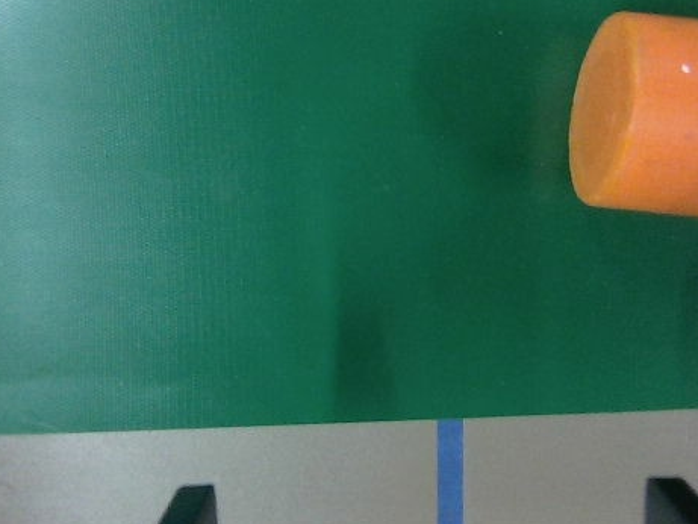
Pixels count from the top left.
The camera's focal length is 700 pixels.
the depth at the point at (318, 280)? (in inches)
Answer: 7.6
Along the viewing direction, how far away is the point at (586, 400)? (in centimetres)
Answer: 19.5
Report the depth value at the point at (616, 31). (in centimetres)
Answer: 16.1
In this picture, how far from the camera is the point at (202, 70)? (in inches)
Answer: 7.3
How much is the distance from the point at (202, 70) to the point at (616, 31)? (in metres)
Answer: 0.105
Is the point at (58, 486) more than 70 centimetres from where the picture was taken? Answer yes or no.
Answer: no
